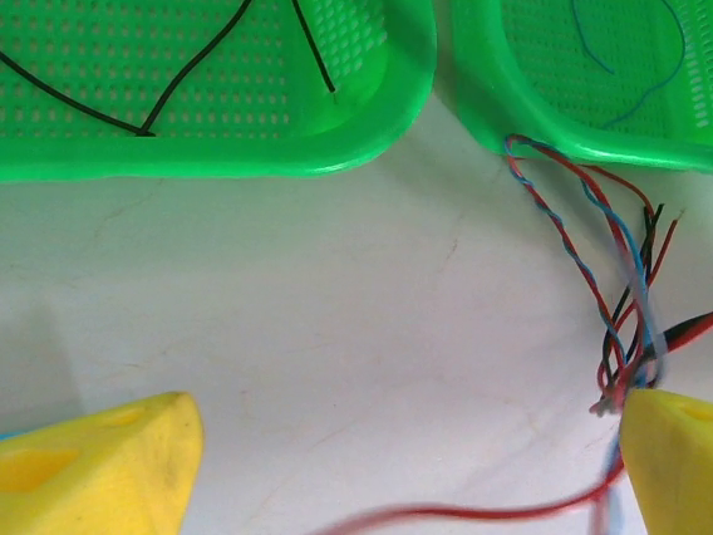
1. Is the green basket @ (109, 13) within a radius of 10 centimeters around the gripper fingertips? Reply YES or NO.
NO.
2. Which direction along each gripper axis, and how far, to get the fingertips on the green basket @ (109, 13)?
15.6 centimeters to the left; 6.5 centimeters up; 20.9 centimeters forward.
